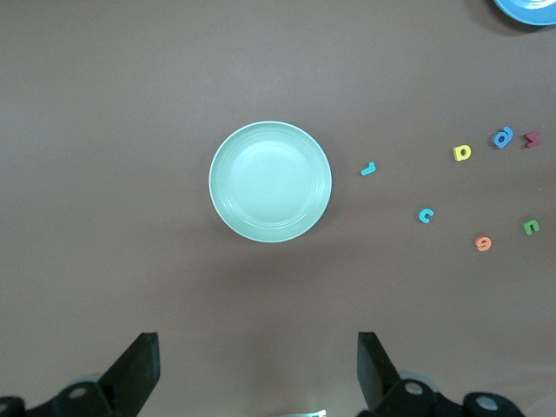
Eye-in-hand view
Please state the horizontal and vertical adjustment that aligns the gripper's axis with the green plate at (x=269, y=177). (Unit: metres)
0.009 to the left, then 0.085 up
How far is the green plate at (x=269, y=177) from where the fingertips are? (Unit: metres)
0.413
